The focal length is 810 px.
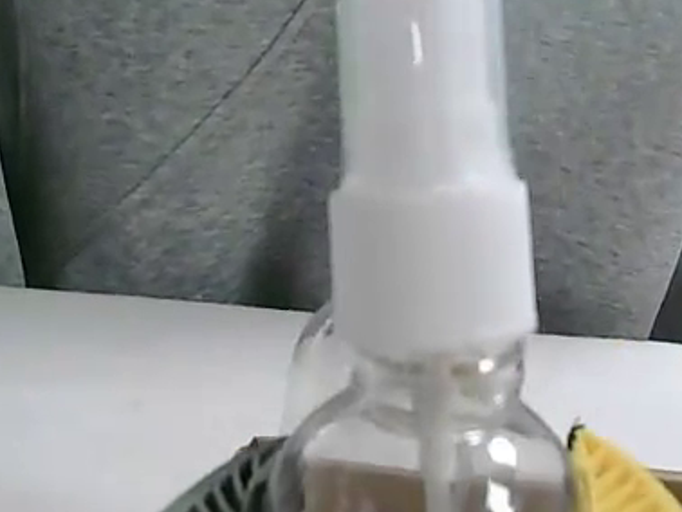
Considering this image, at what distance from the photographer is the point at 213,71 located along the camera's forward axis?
327 millimetres

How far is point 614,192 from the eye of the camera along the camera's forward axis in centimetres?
36.3

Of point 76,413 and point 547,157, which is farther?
point 547,157

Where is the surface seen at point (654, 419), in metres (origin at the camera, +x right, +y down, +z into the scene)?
(0.119, 0.062, 0.299)

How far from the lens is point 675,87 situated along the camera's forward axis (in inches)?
13.57

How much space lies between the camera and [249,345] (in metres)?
0.320

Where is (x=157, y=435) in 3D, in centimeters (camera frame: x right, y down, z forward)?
(-5.7, 5.7, 25.9)

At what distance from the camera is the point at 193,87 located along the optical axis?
329 mm

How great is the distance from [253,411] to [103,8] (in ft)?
0.522

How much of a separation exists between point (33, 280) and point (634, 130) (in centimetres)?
27.2

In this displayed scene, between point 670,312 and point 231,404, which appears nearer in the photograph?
point 231,404

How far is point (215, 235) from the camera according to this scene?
35.8 cm

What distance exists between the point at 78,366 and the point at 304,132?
12.7 centimetres

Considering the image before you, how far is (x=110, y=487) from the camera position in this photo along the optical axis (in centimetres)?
23.4

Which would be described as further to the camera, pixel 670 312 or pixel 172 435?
pixel 670 312

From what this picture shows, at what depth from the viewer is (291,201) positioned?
0.353m

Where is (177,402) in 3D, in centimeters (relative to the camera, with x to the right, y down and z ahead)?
(-5.5, 5.0, 27.8)

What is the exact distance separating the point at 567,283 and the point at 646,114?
0.277ft

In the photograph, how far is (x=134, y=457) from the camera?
24.8 cm
